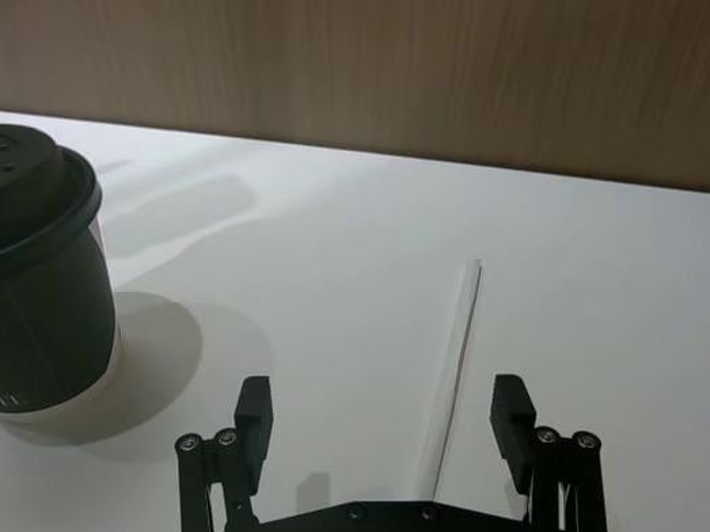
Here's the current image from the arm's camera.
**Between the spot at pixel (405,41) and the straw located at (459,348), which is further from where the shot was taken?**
spot at pixel (405,41)

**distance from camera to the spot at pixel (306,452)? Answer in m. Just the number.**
0.218

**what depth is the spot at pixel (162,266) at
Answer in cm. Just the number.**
31.2

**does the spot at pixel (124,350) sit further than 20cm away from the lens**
yes

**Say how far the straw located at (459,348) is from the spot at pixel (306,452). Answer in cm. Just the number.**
9.4

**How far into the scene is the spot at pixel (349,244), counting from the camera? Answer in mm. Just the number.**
331

